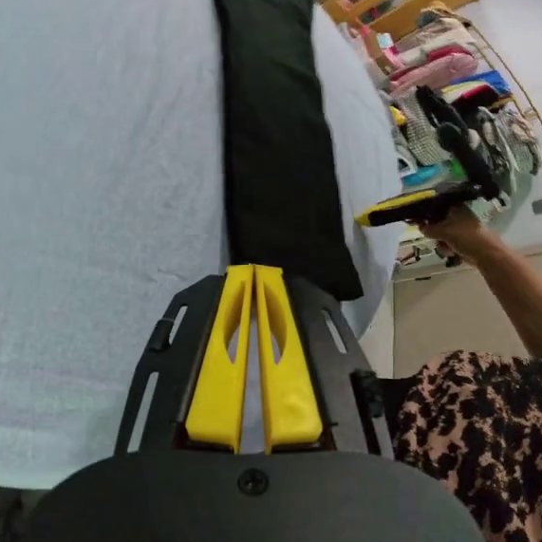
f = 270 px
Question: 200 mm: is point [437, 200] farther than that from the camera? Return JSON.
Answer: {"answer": true}

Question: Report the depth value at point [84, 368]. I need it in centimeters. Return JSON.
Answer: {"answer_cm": 15.9}

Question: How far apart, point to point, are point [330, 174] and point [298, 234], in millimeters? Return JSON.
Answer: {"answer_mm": 159}

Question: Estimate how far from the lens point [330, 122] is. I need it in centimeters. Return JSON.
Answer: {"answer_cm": 47.8}

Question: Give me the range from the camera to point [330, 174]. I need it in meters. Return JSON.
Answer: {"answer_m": 0.424}

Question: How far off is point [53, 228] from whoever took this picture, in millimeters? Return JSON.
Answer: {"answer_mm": 159}

